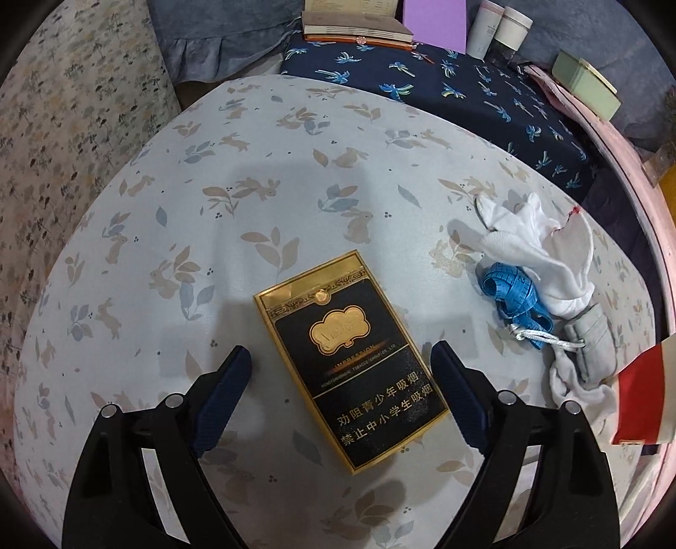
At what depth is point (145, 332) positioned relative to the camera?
0.110m

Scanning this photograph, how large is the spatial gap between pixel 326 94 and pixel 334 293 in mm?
202

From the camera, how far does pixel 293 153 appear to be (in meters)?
0.168

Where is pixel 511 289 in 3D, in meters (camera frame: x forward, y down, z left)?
(0.118, 0.008, -0.094)

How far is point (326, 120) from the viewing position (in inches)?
7.35

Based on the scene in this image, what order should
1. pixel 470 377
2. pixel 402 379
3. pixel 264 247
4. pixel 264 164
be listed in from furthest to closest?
pixel 264 164
pixel 264 247
pixel 402 379
pixel 470 377

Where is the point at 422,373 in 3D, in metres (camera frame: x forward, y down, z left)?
(0.105, 0.044, -0.037)

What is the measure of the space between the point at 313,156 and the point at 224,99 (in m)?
0.143

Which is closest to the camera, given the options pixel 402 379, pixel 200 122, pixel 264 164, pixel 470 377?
pixel 470 377

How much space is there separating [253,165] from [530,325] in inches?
7.96

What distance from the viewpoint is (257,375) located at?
0.110 meters

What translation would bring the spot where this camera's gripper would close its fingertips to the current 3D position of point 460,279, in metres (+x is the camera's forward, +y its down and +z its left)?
(0.007, -0.032, -0.070)

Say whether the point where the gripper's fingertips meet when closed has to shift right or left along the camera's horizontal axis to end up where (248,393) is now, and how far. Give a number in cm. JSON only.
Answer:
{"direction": "left", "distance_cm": 4.1}

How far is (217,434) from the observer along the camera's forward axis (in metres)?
0.072

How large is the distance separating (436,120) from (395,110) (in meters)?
0.040

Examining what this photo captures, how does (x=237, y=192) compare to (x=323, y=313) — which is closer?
(x=323, y=313)

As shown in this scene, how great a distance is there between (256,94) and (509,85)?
56.5 centimetres

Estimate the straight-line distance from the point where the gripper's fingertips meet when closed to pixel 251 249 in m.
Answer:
0.067

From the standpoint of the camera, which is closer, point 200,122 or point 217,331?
point 217,331

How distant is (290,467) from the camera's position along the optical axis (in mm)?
93

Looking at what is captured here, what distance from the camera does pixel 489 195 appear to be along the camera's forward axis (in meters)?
0.168

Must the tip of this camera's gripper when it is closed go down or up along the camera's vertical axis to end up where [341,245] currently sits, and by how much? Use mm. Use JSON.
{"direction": "up", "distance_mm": 50}

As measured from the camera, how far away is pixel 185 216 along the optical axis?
14.1 centimetres

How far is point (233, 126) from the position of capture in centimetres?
18.1

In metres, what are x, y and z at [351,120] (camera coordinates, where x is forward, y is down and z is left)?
(0.188, -0.127, -0.010)

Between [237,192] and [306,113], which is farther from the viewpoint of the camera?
[306,113]

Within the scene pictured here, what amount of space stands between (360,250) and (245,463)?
124 millimetres
